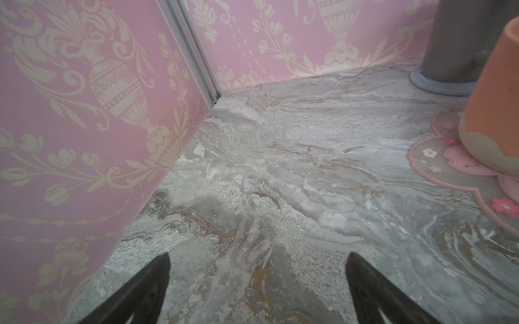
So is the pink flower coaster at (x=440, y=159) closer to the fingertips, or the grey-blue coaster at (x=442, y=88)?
The pink flower coaster
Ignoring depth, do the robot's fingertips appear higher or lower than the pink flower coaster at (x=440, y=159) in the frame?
Lower
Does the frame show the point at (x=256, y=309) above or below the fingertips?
Below
